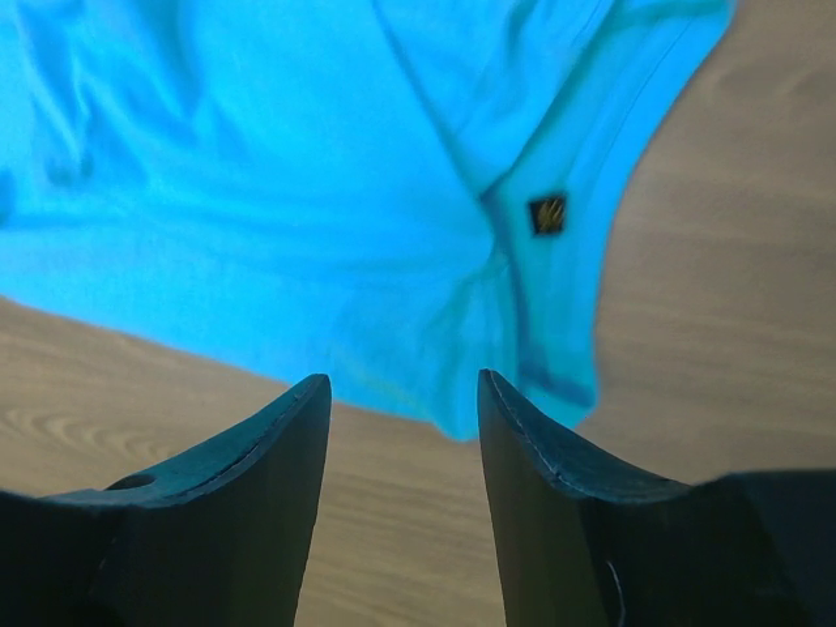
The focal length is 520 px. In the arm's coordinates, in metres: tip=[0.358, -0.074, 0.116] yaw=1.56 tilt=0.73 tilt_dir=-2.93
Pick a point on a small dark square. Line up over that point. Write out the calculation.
Small dark square: at (546, 209)
Spot straight below the gripper: (445, 330)
Offset right in the picture ≈ 0.042 m
Offset up in the picture ≈ 0.052 m
Picture right, in the arm's axes = (cos(yaw), sin(yaw)) = (cos(1.56), sin(1.56)) = (0.011, 1.000)
Picture up, in the arm's axes = (-sin(yaw), cos(yaw)) = (-1.000, 0.011)
Move = offset right * picture right + offset up * picture up = 0.042 * (0.011, 1.000) + 0.052 * (-1.000, 0.011) = (-0.052, 0.043) m
Goal = tip + move = (0.358, -0.074) + (-0.052, 0.043) = (0.306, -0.031) m
Length of the move = sqrt((-0.052)^2 + 0.043^2) = 0.067 m
Already lined up (within 0.02 m)? 0.067 >= 0.02, so no
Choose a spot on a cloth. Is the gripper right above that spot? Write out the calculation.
Cloth: at (282, 190)
Spot straight below the gripper: (445, 330)
Offset right in the picture ≈ -0.073 m
Offset up in the picture ≈ 0.063 m
Picture right, in the arm's axes = (cos(yaw), sin(yaw)) = (cos(1.56), sin(1.56)) = (0.011, 1.000)
Picture up, in the arm's axes = (-sin(yaw), cos(yaw)) = (-1.000, 0.011)
Move = offset right * picture right + offset up * picture up = -0.073 * (0.011, 1.000) + 0.063 * (-1.000, 0.011) = (-0.064, -0.072) m
Goal = tip + move = (0.358, -0.074) + (-0.064, -0.072) = (0.294, -0.146) m
Length of the move = sqrt((-0.064)^2 + (-0.072)^2) = 0.096 m
Lined up (within 0.02 m)? 0.096 >= 0.02, so no
